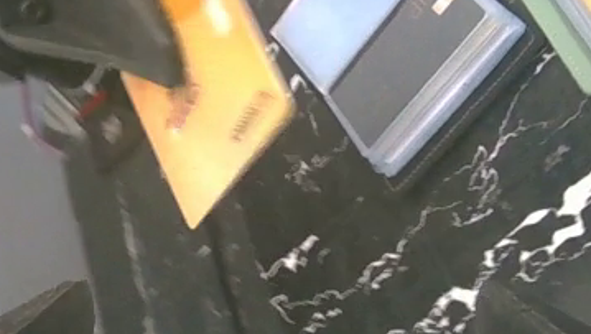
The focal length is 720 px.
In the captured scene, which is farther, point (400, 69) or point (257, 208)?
point (257, 208)

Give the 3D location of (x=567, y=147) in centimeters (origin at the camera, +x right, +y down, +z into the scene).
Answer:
(11.8, -0.8, 31.0)

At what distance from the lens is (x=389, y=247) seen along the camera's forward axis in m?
0.360

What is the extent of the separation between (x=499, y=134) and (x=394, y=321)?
0.103 metres

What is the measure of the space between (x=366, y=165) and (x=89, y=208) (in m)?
0.268

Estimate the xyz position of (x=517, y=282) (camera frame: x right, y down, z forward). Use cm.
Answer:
(9.7, 5.1, 31.1)

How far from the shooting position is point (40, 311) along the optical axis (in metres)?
0.120

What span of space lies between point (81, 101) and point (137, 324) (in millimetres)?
207

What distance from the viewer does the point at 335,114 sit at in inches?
15.34

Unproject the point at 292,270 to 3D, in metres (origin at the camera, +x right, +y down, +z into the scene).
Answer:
(-0.002, 0.059, 0.402)

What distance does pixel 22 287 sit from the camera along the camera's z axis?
1.982 feet

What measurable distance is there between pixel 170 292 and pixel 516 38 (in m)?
0.273

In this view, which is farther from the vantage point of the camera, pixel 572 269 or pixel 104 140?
pixel 104 140

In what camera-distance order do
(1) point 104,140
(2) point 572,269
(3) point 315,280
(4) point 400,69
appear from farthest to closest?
(1) point 104,140, (3) point 315,280, (4) point 400,69, (2) point 572,269

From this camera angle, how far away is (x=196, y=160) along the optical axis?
0.588ft

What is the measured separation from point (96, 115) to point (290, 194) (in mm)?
229

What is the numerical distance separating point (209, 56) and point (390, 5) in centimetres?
24.0

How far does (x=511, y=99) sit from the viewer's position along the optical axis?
1.096 feet

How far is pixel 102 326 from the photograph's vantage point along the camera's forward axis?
0.510 m

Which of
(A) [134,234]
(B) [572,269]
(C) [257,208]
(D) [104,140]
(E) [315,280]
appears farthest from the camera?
(D) [104,140]

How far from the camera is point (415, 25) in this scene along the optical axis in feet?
1.184

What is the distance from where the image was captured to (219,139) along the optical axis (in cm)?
16.4
